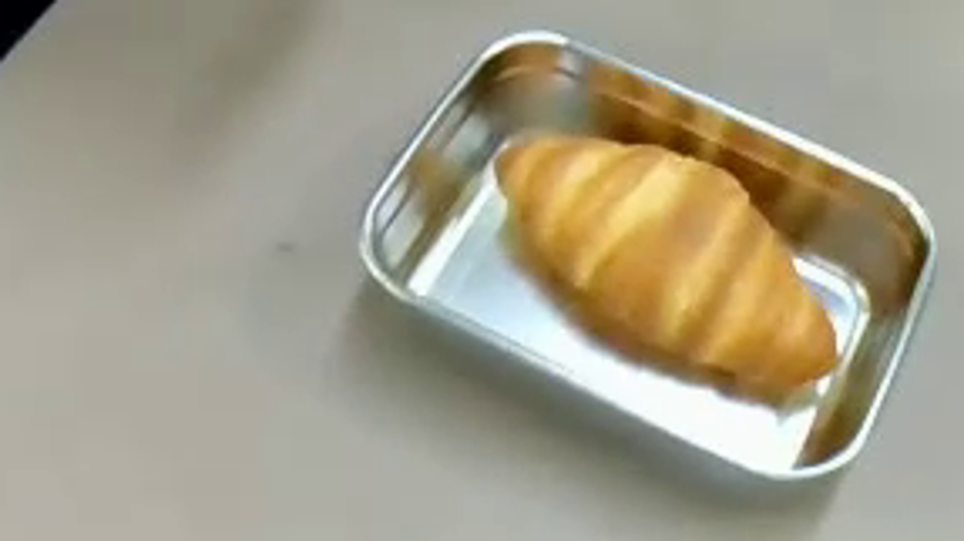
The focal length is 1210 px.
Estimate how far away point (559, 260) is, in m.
0.451
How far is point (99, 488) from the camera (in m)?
0.406
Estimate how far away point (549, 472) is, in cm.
43.4
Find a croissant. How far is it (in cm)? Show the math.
Position in the image: (649, 236)
Opposite edges: (506, 196), (827, 316)
Size in the image = sqrt((827 - 506)^2 + (316 - 196)^2) = 343 px
Physical size ≈ 13.1 cm
Distance = focal length * physical size / size in the image = 1210 * 13.1 / 343 = 46.2 cm
